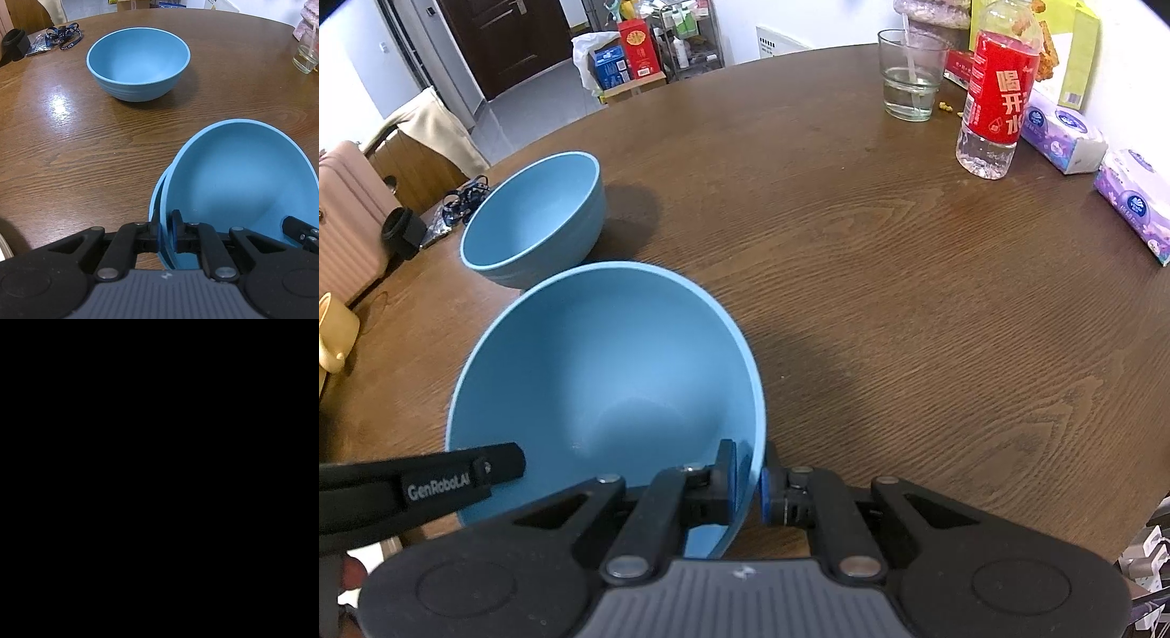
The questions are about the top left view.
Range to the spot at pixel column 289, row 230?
Approx. 15 cm
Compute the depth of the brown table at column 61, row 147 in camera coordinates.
Approx. 27 cm
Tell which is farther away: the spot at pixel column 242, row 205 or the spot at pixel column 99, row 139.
The spot at pixel column 99, row 139
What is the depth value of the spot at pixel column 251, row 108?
Approx. 32 cm
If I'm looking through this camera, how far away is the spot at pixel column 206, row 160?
Approx. 17 cm
